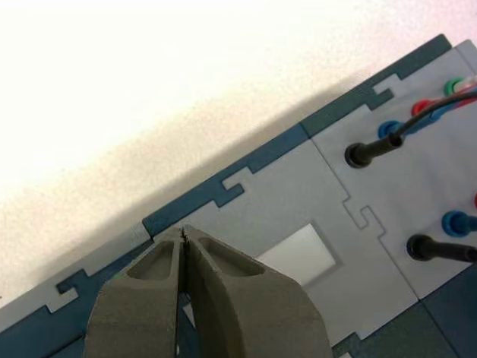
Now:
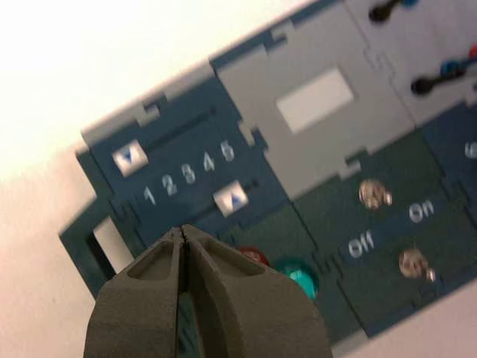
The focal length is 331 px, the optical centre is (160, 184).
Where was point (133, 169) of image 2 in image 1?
out of view
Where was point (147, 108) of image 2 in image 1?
[61, 287]
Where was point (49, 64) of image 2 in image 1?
out of view
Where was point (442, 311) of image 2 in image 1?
out of view
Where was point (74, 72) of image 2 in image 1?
out of view
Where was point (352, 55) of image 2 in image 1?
[329, 209]
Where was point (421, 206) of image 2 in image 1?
out of view
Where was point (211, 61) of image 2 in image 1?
[146, 223]
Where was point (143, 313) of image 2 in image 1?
on the gripper
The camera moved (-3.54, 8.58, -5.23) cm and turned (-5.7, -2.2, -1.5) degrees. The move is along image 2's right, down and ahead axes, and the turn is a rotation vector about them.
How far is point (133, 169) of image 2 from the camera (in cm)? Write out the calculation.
Match in image 1: out of view, so can't triangulate
Depth by eye ~ 22.1 cm
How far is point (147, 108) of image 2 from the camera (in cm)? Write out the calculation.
Match in image 1: (61, 287)
Lens distortion: small
Corrected for the turn = (61, 287) rotated by (5.7, 2.2, 1.5) degrees = (75, 249)
Parallax in y = 249 - 108 = 141 px
Pixels from centre = 249 - 184 = 65 px
Depth = (focal length * move down - pixels from centre * move ahead) / parallax = (331 * 8.58 - 65 * (-5.23)) / 141 = (2839.98 - (-339.95)) / 141 = 3179.93 / 141 = 22.6 cm
